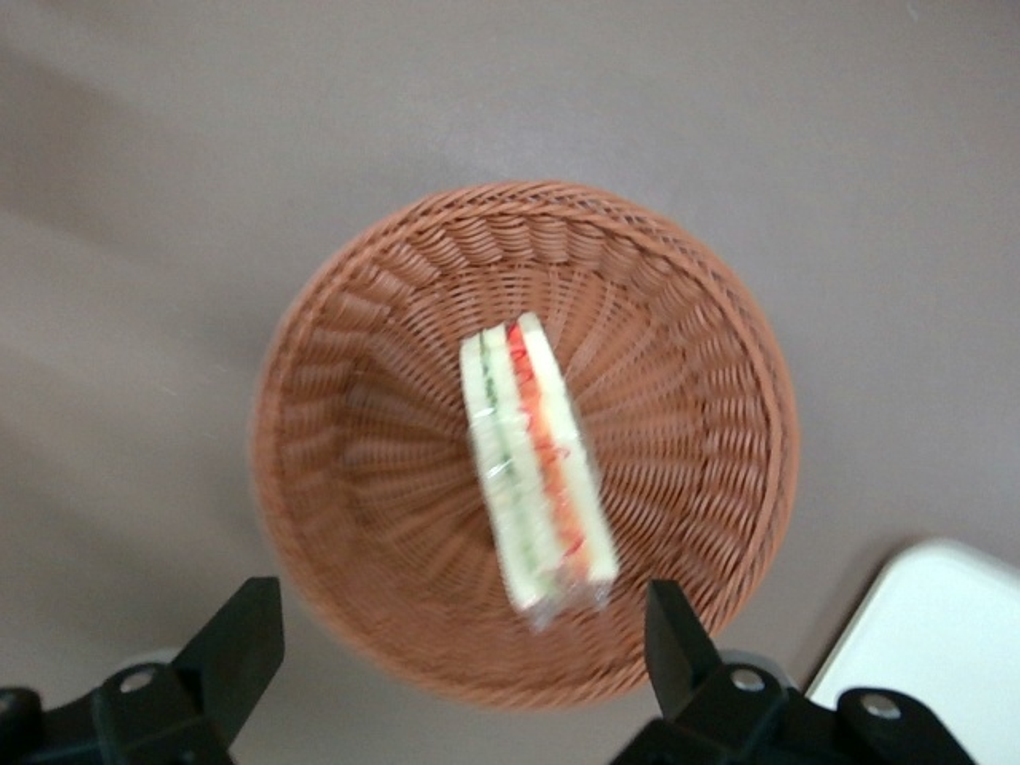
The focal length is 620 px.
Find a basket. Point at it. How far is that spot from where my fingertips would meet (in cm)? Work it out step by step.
Where the fingertips would meet: pixel (468, 588), depth: about 16.3 cm
Basket: pixel (666, 354), depth: about 36.2 cm
Forward = object depth - fingertip depth = 36.2 - 16.3 = 19.9 cm
Right of the fingertips: about 10.1 cm
Down from the fingertips: about -7.4 cm
Straight-line distance = sqrt(forward^2 + right^2 + down^2) = sqrt(19.9^2 + 10.1^2 + (-7.4)^2) = 23.5 cm
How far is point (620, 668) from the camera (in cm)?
35.2
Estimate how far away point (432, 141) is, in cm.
35.9
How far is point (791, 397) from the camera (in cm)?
31.9
